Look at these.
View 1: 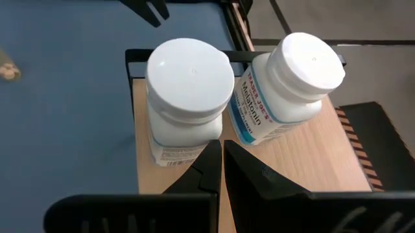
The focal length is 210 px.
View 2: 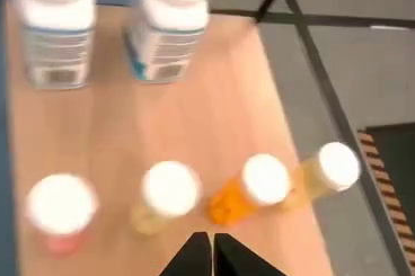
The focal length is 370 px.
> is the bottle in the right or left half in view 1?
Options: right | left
right
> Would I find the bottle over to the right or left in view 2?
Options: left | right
left
